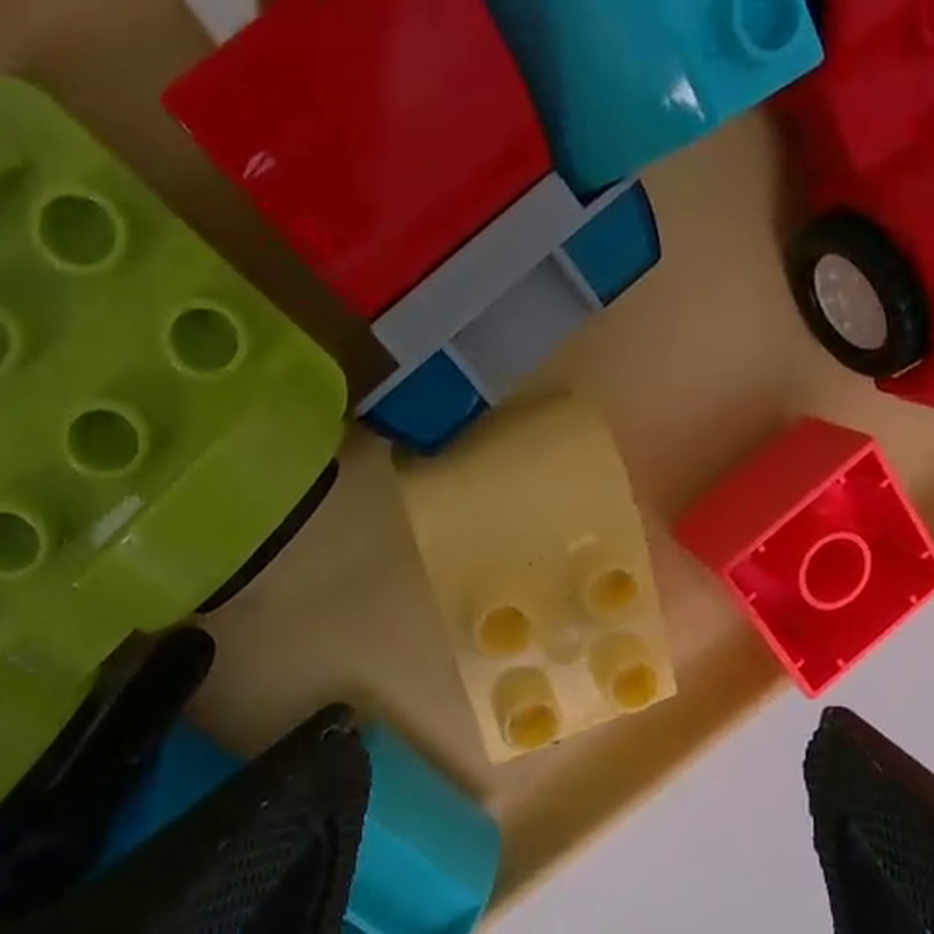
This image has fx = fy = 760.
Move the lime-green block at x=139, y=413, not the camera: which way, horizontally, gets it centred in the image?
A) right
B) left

A)

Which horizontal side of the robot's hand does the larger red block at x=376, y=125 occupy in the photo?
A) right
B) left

B)

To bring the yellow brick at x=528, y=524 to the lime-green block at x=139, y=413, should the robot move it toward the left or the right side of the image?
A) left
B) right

A)

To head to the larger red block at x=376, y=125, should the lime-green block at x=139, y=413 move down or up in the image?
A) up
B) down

A)

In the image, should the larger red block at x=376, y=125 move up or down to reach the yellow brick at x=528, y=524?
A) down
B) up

A)

